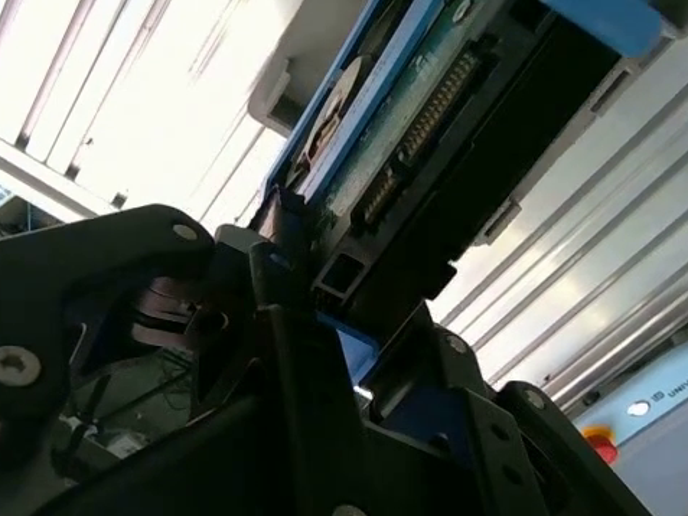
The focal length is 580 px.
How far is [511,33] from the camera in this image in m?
0.10

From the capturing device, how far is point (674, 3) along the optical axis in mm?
354

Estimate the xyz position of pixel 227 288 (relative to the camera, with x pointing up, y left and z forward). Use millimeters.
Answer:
(-6, 23, 110)

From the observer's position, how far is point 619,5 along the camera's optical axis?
0.10 m

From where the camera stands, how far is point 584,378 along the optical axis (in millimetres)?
532

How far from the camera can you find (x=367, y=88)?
15.4 cm

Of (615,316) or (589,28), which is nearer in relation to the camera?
(589,28)

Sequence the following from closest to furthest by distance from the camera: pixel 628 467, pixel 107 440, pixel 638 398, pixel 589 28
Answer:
pixel 589 28 < pixel 638 398 < pixel 628 467 < pixel 107 440

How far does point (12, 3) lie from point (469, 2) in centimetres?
36.3

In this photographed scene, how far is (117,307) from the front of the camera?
0.10 metres

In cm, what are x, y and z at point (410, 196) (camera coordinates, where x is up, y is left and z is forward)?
(1.2, -1.3, 11.5)

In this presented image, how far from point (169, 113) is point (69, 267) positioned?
1.136ft

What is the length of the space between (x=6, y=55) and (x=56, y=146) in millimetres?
67

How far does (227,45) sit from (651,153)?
31.1cm

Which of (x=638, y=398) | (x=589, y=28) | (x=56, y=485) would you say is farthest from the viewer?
(x=638, y=398)

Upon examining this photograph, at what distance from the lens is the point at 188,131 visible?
1.346 ft

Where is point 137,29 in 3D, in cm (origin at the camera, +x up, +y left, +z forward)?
(15.2, 13.7, 37.6)

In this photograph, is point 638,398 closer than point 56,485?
No

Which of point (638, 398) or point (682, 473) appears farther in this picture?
point (682, 473)

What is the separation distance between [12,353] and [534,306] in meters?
0.47

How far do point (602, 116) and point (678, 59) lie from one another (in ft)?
0.19

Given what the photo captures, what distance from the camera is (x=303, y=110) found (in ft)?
1.26

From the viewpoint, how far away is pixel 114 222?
0.10 m
